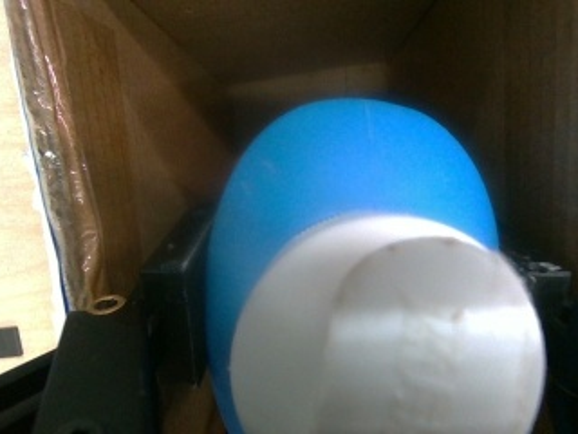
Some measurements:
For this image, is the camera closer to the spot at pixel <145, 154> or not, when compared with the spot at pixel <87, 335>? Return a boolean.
False
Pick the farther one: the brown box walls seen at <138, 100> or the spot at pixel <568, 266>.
The brown box walls seen at <138, 100>
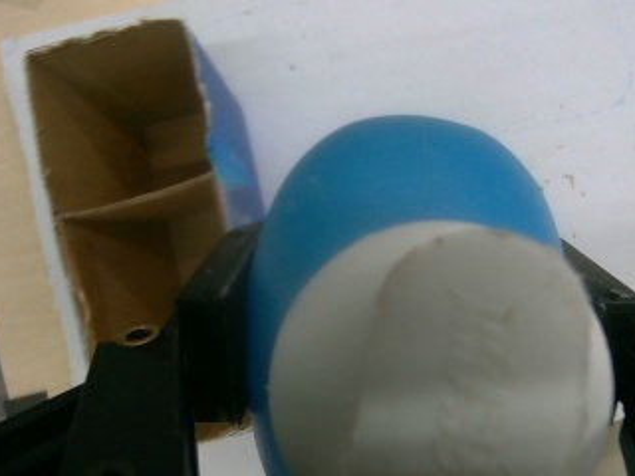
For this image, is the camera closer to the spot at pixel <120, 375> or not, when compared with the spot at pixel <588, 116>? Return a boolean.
True
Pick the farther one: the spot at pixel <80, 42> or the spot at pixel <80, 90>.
The spot at pixel <80, 90>
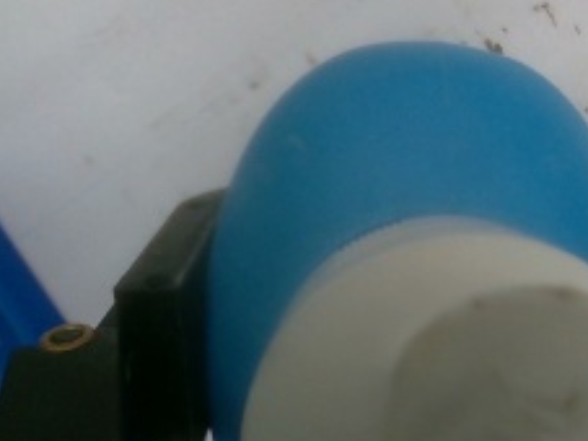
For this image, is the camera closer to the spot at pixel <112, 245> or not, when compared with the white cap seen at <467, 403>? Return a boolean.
False
